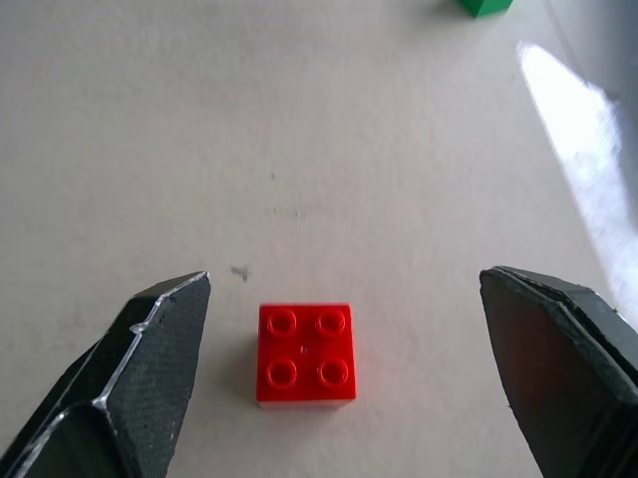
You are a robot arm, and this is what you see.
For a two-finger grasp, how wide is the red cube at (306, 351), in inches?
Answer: 1.1 inches
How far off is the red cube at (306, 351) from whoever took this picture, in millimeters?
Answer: 114 millimeters
